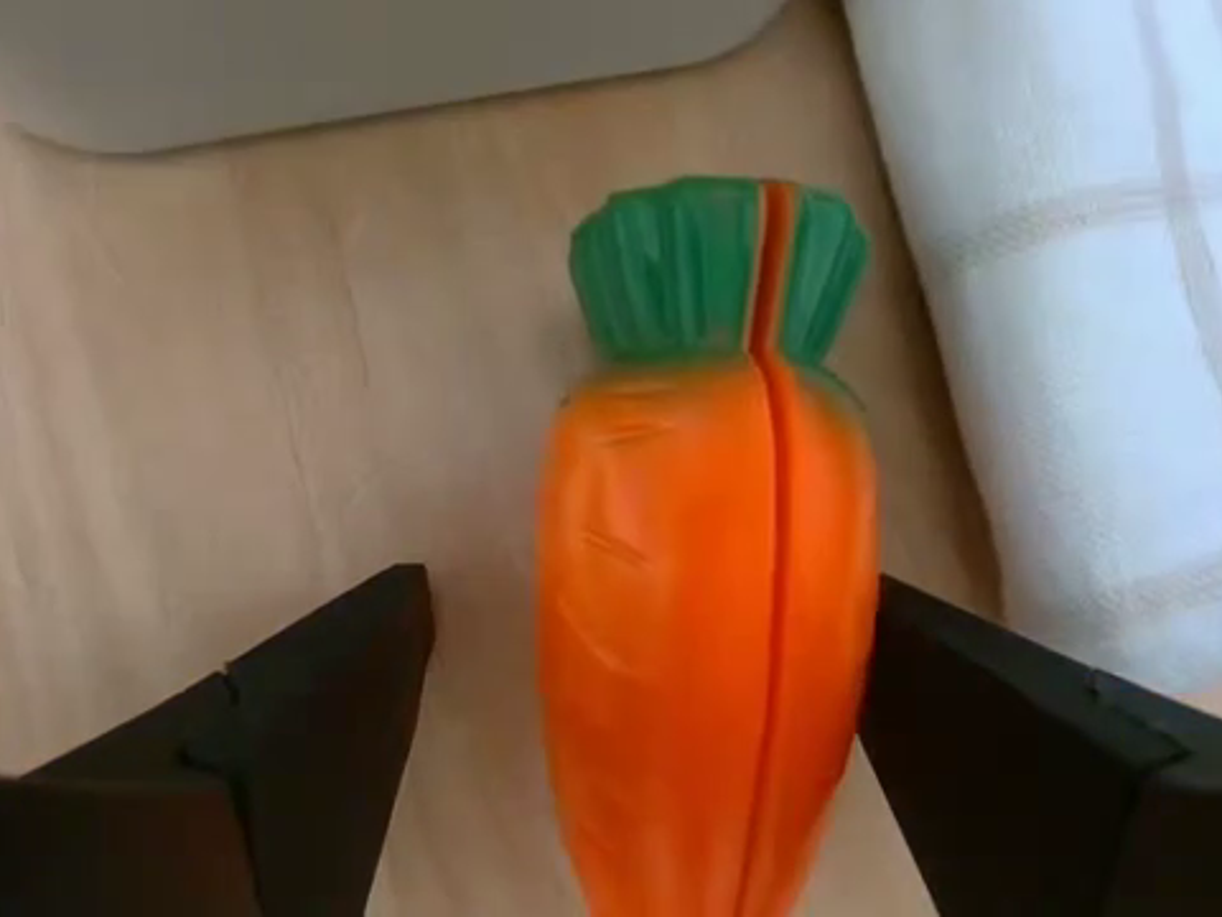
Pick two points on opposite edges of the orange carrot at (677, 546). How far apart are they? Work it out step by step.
True size ≈ 3.1 cm
Endpoints: (538, 546), (877, 546)
Size in the image = 877 − 538 = 339 px
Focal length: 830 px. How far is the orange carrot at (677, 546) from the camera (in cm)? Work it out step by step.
Depth = focal length × true size / size in the image = 830 × 3.1 / 339 = 7.6 cm
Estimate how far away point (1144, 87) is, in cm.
10.3
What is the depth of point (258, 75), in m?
0.096
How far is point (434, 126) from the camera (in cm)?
11.0
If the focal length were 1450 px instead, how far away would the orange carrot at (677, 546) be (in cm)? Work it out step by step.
Depth = focal length × true size / size in the image = 1450 × 3.1 / 339 = 13.3 cm
